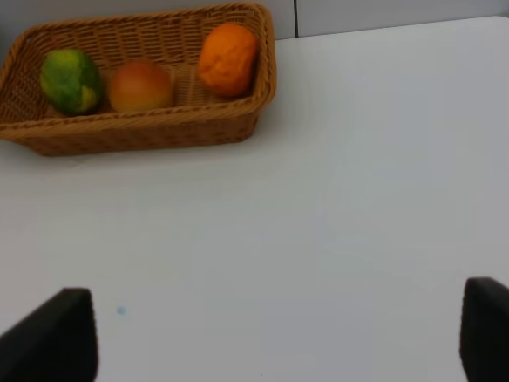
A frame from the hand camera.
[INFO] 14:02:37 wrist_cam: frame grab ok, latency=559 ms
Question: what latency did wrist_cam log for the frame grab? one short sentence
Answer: The logged frame grab latency was 559 ms.

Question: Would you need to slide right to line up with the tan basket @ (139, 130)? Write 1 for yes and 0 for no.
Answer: 0

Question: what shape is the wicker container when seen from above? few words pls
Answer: Rectangular with rounded corners

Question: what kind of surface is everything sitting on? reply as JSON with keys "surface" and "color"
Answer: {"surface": "tabletop", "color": "white"}

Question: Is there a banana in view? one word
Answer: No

